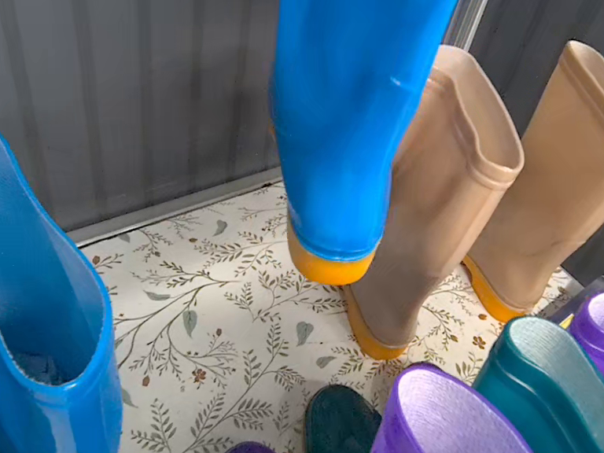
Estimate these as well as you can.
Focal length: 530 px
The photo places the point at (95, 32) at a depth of 51 centimeters.
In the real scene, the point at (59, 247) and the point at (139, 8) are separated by 33 centimeters, point to point.
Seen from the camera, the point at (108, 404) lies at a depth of 24 centimeters.
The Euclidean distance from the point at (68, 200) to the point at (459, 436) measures 51 centimeters.
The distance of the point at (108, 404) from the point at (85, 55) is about 37 centimeters.
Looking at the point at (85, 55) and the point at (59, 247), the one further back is the point at (85, 55).
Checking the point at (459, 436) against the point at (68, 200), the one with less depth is the point at (459, 436).
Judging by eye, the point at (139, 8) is 52 centimeters from the camera.
